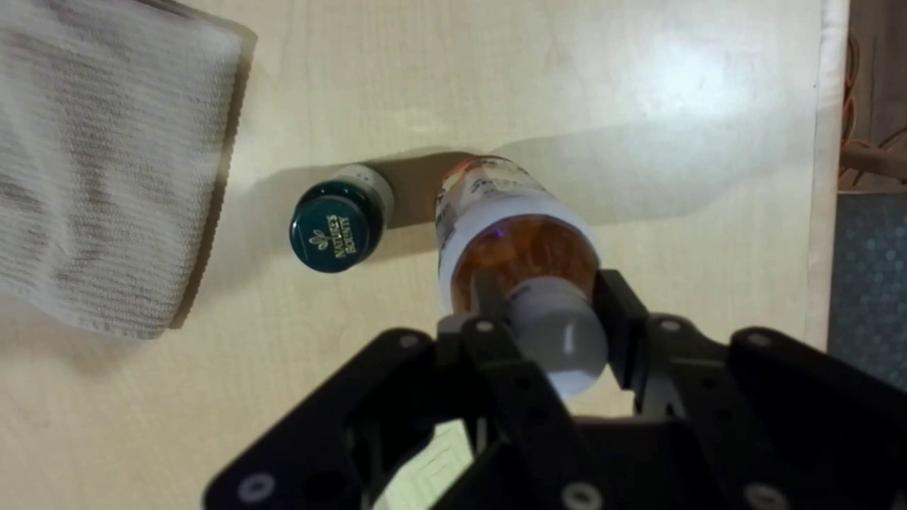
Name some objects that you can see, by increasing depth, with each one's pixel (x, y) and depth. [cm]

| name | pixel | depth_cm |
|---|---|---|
| green capped bottle | [340, 221] | 26.3 |
| beige cloth towel | [113, 113] | 33.5 |

